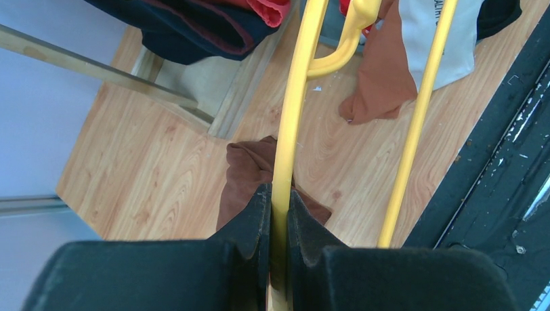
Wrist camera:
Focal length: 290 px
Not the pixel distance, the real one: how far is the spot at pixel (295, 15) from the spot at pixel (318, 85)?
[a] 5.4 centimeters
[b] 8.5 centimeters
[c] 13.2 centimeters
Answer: [c] 13.2 centimeters
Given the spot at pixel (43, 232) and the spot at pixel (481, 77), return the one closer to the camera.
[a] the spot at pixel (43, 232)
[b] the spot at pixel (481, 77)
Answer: [b] the spot at pixel (481, 77)
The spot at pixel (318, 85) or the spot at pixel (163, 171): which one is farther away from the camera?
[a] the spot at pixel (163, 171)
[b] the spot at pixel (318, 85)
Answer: [a] the spot at pixel (163, 171)
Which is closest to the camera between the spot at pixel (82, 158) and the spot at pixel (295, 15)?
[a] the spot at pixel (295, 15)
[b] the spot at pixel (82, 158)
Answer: [a] the spot at pixel (295, 15)
